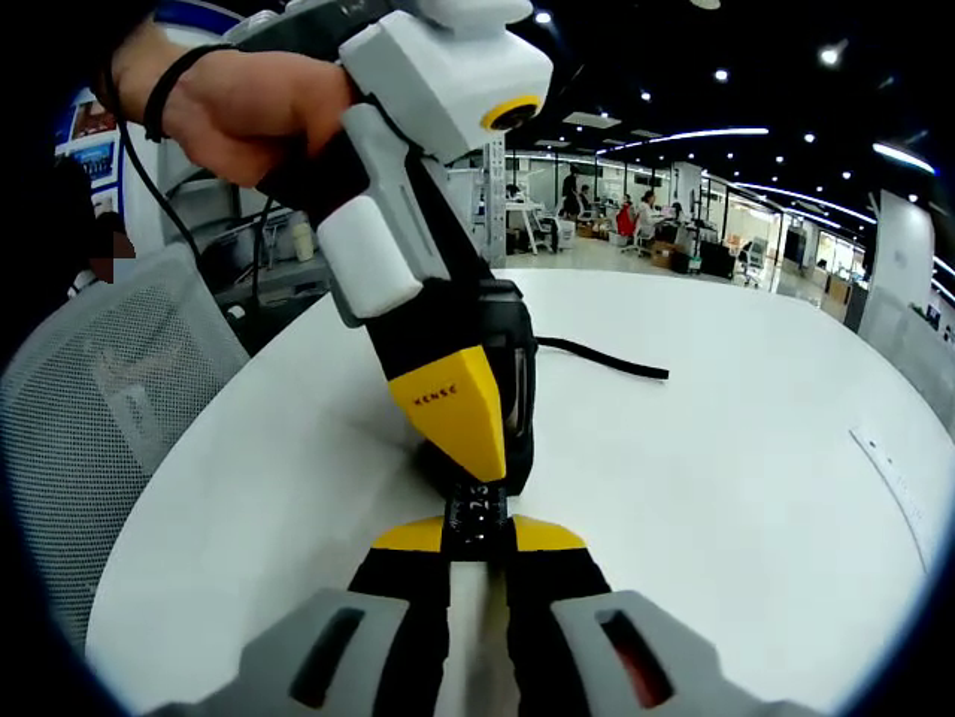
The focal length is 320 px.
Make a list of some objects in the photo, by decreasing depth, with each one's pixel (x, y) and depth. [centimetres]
1. white desk: [524, 209]; 383.3 cm
2. cardboard box: [661, 253]; 378.9 cm
3. white bottle: [302, 233]; 99.6 cm
4. black strap: [634, 369]; 22.2 cm

